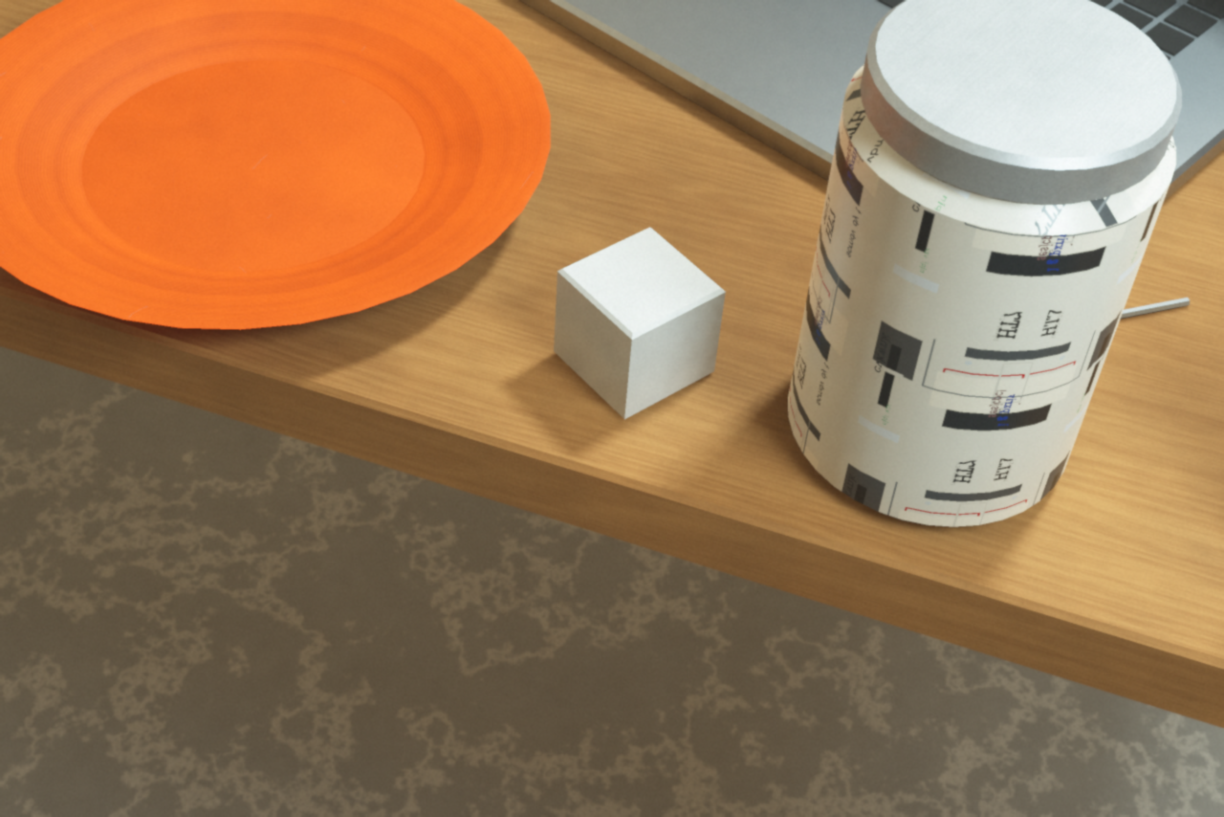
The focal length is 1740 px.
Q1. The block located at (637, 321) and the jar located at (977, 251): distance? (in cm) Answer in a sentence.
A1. I get 12.1 cm.

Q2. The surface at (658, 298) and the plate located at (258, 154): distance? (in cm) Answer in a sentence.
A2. I get 17.8 cm.

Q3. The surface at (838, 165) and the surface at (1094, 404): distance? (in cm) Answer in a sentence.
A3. I get 15.0 cm.

